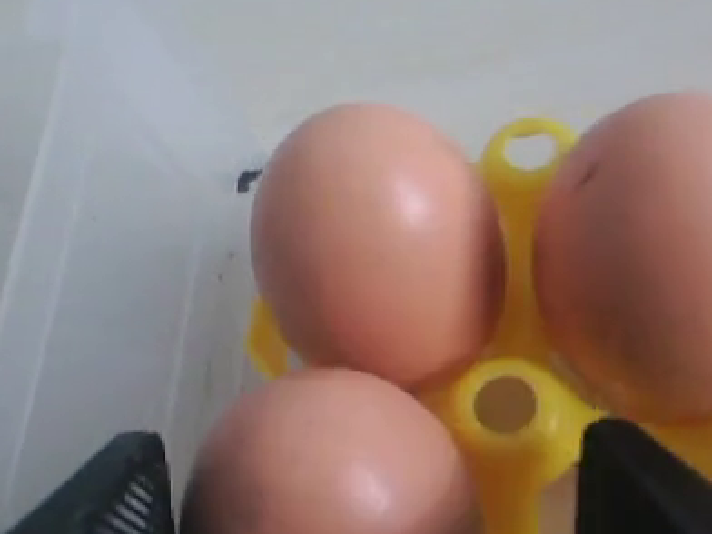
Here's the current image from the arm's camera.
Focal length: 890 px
Tell me the distance from the viewpoint to the surface at column 536, row 26. Answer in meters. Reply in plain English.
From the lens, the surface at column 536, row 26 is about 0.222 metres away.

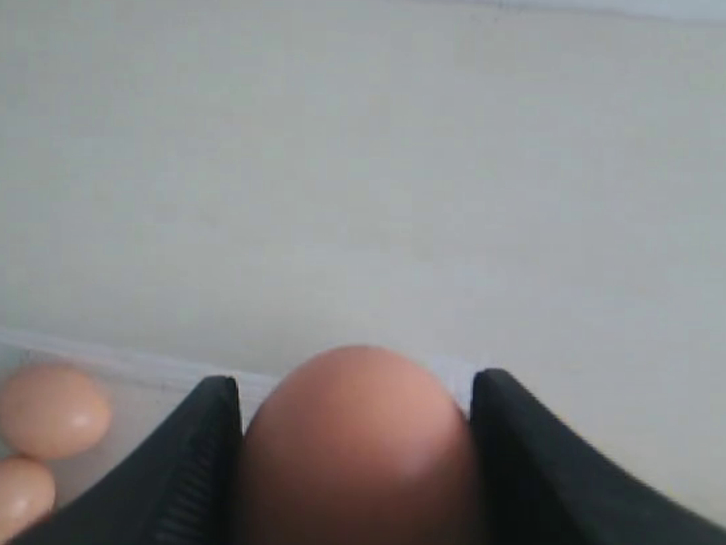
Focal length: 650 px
Tell me the distance from the viewpoint to the surface at column 97, row 60. Answer in meters. Reply in plain English.
From the lens, the surface at column 97, row 60 is about 0.404 metres away.

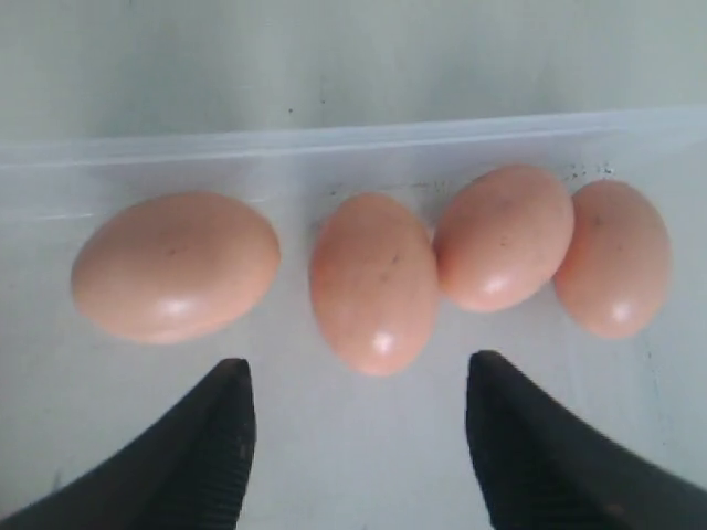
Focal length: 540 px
Tell me the distance from the viewpoint to the surface at column 686, row 204. Answer in meters. Reply in plain English.
From the lens, the surface at column 686, row 204 is about 0.257 metres away.

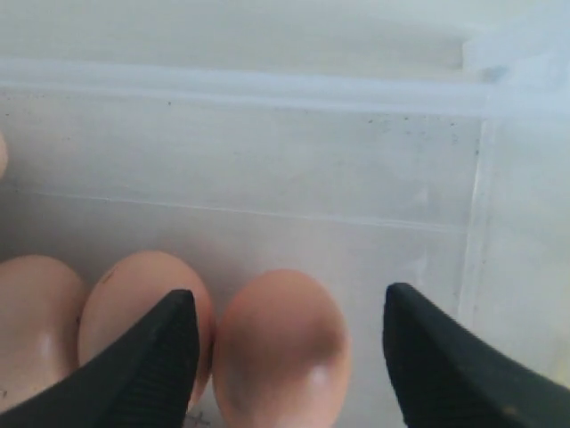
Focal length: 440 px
Tell me the distance from the viewpoint to the surface at column 550, row 385. Answer in meters. Reply in plain English.
From the lens, the surface at column 550, row 385 is about 0.071 metres away.

